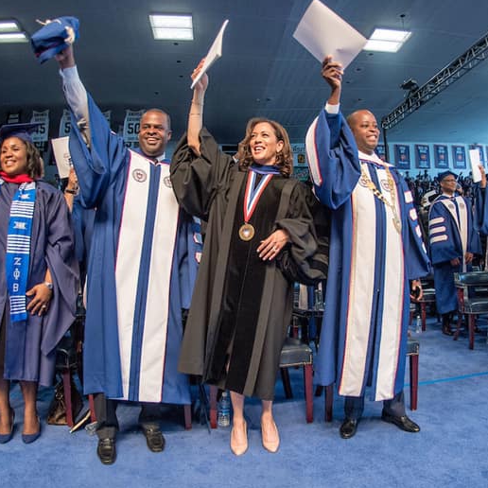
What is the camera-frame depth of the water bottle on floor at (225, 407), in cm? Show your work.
Edge pixels: (225, 391), (224, 427)
Real span across the line of sight ≈ 22.6 cm
Apparent span = √((225 - 224)² + (427 - 391)²) = 36 px
Focal length ≈ 410 px
Depth = focal length × real span / apparent span = 410 × 22.6 / 36 = 257.4 cm
